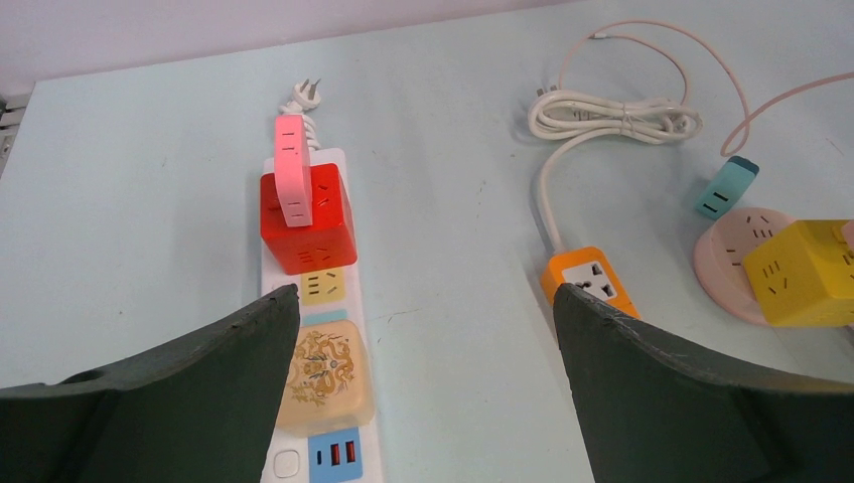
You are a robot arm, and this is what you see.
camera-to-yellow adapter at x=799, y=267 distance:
11.5 inches
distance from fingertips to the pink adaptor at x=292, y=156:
6.1 inches
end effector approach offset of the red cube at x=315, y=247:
4.8 inches
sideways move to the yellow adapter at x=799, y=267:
right: 10.0 inches
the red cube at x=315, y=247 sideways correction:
left: 3.3 inches
